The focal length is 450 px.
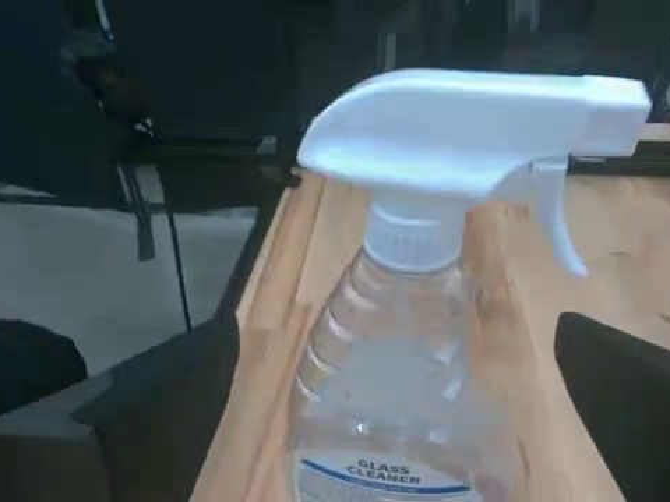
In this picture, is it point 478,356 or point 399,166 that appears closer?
point 399,166

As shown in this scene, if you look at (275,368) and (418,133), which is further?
(275,368)

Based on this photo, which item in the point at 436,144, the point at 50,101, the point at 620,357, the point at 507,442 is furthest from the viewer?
the point at 50,101

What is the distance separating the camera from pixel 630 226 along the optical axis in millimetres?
521

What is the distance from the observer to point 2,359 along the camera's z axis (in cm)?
59.3

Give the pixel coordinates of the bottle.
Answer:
(409, 377)

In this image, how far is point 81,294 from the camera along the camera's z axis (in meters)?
1.593

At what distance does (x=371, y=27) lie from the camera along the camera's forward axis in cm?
56.3

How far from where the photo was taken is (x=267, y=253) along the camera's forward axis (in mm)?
514

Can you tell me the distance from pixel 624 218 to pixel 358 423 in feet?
1.657

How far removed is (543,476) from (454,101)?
285 millimetres

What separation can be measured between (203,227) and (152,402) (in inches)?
72.12

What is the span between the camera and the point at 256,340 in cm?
41.3

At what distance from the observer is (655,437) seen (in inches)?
2.92

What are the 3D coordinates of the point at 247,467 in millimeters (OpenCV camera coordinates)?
(-61, 153, 319)

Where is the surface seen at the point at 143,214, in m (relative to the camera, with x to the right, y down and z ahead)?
(-0.776, -0.149, 1.865)

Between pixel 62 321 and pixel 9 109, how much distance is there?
0.857 meters

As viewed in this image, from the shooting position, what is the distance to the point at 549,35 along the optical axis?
549mm
